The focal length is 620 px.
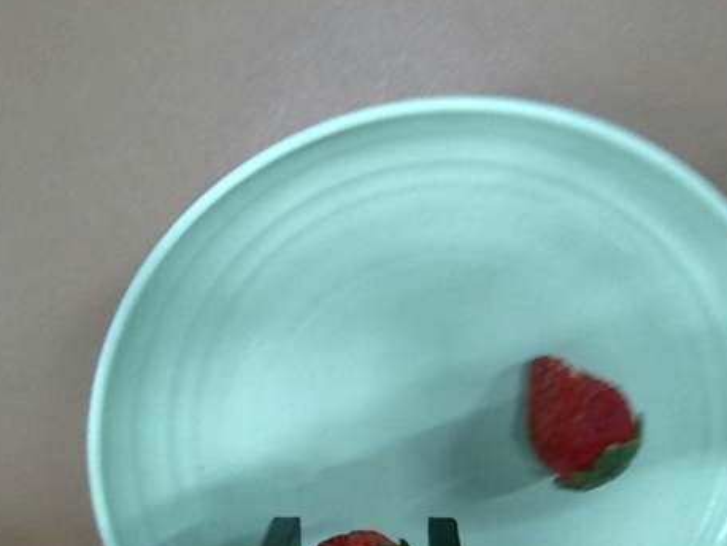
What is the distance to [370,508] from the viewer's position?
0.183 meters

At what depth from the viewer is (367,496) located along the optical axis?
183 mm

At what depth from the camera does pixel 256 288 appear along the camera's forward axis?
0.571 ft

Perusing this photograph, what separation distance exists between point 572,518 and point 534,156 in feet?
0.360

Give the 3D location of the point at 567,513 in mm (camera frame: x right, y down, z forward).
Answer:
(63, 74, 181)

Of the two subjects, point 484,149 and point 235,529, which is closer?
point 484,149

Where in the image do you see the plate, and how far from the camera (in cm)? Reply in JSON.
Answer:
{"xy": [365, 284], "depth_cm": 17.5}

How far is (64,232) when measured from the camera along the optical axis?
0.183 m

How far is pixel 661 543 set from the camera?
177 mm

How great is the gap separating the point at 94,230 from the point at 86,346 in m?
0.035

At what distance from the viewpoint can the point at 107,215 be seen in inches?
7.14

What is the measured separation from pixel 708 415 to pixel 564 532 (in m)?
0.056

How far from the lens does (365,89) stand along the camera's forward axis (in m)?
0.173

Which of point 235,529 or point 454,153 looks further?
point 235,529

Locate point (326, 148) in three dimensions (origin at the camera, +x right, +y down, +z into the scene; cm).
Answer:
(-0.9, -3.1, 15.6)

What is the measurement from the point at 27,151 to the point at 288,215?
0.077 metres

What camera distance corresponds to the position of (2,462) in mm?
194
